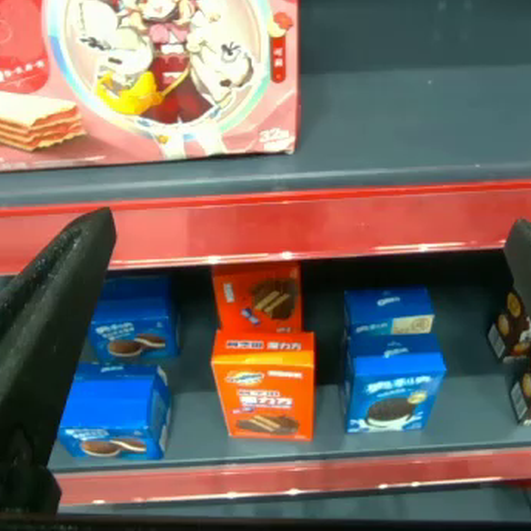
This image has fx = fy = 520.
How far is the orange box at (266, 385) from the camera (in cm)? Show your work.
Real size ≈ 10.0 cm
Endpoints: (216, 384), (313, 386)
Apparent size = √((313 − 216)² + (386 − 384)²) = 97 px
Distance from the camera = focal length × real size / apparent size = 520 × 10.0 / 97 = 53.6 cm
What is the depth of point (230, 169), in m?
0.303
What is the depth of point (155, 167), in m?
0.308
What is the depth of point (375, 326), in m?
0.568
